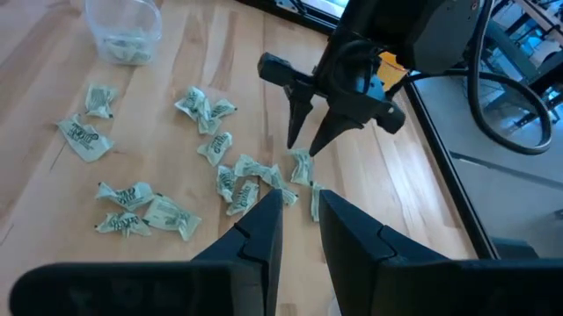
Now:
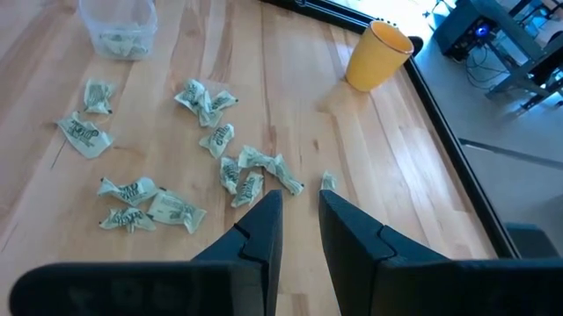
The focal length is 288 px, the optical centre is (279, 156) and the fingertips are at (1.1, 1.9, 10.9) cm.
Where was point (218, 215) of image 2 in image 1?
[213, 222]
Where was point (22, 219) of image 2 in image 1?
[18, 221]
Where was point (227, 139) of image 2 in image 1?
[225, 147]
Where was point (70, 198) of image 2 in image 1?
[68, 201]
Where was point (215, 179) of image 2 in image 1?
[211, 187]
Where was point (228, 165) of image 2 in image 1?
[224, 173]
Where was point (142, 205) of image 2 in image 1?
[138, 210]
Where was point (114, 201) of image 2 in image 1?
[111, 205]
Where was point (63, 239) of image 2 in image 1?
[59, 241]
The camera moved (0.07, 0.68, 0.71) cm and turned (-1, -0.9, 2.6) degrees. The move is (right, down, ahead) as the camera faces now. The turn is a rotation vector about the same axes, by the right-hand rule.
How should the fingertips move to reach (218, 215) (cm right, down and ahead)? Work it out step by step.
In image 1: (213, 222)
Lens distortion: small
Without the rotation = (213, 222) rotated by (1, 0.9, -2.6) degrees = (221, 219)
Disparity in y = 219 − 215 = 4 px, too small to triangulate
Depth by eye ≈ 30.1 cm
Right of the camera = (x − centre x) × depth ÷ focal length = (218 − 279) × 30.1 ÷ 288 = -6.4 cm
Down from the camera = (y − centre y) × depth ÷ focal length = (215 − 156) × 30.1 ÷ 288 = 6.2 cm
From the fingertips = (right, down, depth) − fingertips = (-6.4, 6.2, 30.1) − (1.1, 1.9, 10.9) = (-7.5, 4.3, 19.2) cm
Would the fingertips close on that exact spot? no
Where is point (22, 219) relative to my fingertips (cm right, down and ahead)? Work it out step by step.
In image 1: (18, 221)
Lens distortion: small
Without the rotation = (18, 221) rotated by (1, 0.9, -2.6) degrees = (30, 226)
Disparity in x = 30 − 22 = 8 px, too small to triangulate
Depth by eye ≈ 23.7 cm
Right of the camera ≈ -21.5 cm
Down from the camera ≈ 5.3 cm
From the fingertips = (right, down, depth) − fingertips = (-21.5, 5.3, 23.7) − (1.1, 1.9, 10.9) = (-22.6, 3.4, 12.8) cm
Would the fingertips close on that exact spot? no
